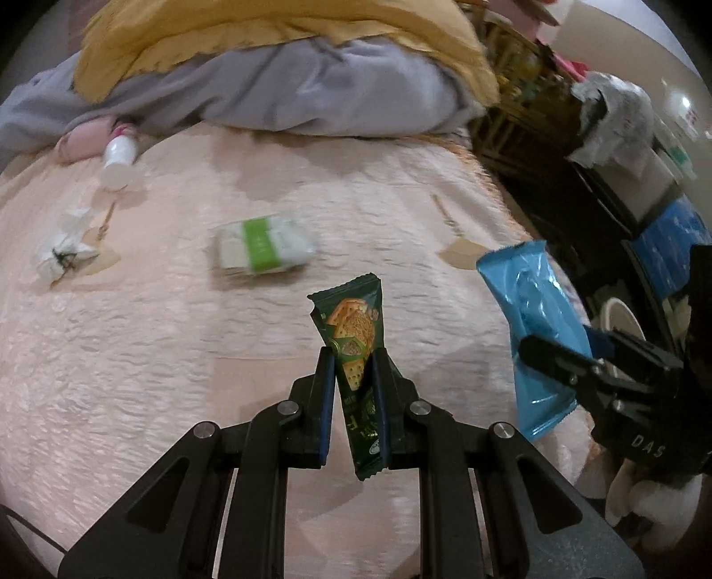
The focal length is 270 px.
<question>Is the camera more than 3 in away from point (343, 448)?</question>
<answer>yes</answer>
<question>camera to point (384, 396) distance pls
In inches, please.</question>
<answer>roughly 3.4 in</answer>
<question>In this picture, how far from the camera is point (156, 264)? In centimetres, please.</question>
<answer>roughly 19.8 cm</answer>
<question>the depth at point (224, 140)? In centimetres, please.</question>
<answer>roughly 28.3 cm</answer>
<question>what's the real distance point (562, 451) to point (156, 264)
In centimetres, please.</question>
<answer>roughly 39.8 cm</answer>
